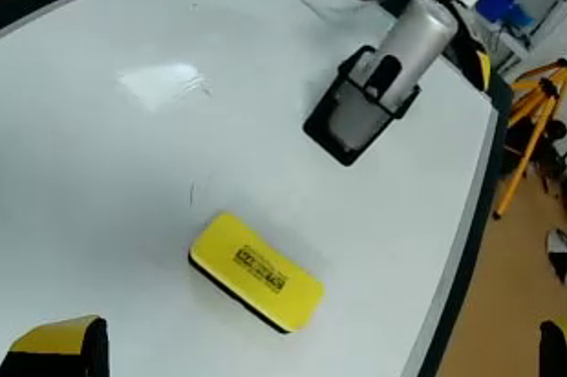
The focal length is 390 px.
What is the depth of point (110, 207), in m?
0.290
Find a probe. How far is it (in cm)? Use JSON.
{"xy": [370, 92], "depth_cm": 37.5}
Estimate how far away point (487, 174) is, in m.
0.551
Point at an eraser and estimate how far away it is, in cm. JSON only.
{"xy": [258, 271], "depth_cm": 29.3}
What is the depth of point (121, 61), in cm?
37.3
